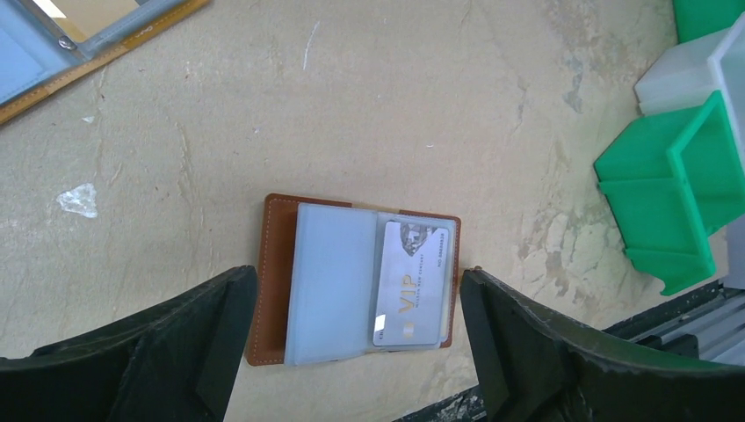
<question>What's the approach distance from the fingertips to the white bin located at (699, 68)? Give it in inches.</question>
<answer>11.2 in.</answer>
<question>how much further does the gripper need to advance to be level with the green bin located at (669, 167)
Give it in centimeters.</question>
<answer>17.5 cm.</answer>
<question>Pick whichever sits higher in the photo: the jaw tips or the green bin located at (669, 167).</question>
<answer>The green bin located at (669, 167).</answer>
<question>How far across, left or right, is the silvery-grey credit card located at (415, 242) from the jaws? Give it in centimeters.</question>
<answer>3.4 cm to the right.</answer>
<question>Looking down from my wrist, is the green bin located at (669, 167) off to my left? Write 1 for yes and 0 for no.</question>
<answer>0</answer>
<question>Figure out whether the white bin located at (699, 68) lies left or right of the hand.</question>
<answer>Right.</answer>
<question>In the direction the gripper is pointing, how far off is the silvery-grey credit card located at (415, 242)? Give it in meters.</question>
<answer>0.087 m.</answer>
